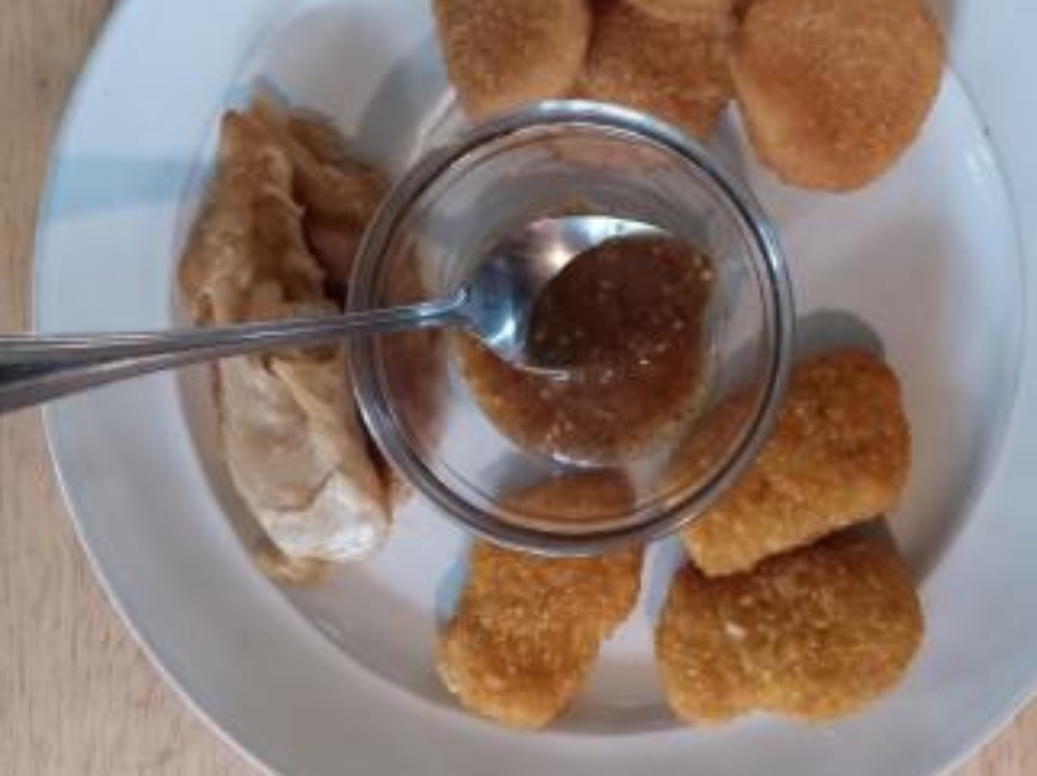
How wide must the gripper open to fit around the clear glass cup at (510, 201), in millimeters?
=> ~96 millimeters
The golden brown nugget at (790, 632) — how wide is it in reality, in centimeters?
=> ~3.6 centimeters
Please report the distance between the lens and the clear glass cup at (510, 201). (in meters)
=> ~0.494 meters
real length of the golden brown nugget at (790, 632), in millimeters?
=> ~57 millimeters
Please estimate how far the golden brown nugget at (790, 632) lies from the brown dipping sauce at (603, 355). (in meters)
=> ~0.073 meters
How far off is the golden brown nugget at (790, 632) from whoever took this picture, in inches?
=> ~19.2 inches
